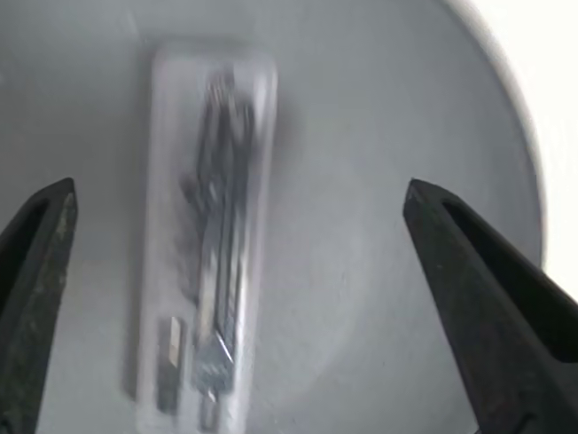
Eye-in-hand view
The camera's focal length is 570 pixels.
(1) does pixel (389, 24) sit further than 8 cm away from the lens
Reply YES or NO.
Solution: YES
(2) What distance separates pixel (167, 145) from the camera?
Solution: ~18.3 cm
(3) What depth does the camera see the translucent gray case at (205, 245) at?
Solution: ~18.9 cm
(4) is the camera less than 10 cm away from pixel (70, 348)
Reply YES or NO.
Solution: NO
(5) Taking depth into account, what's the distance between pixel (441, 4) and the translucent gray case at (205, 245)?
Solution: ~10.0 cm
(6) what's the real distance pixel (167, 145) to pixel (389, 24)
Solution: ~7.6 cm
(7) Which has the larger depth value, pixel (441, 4) or pixel (144, 317)?
Solution: pixel (144, 317)
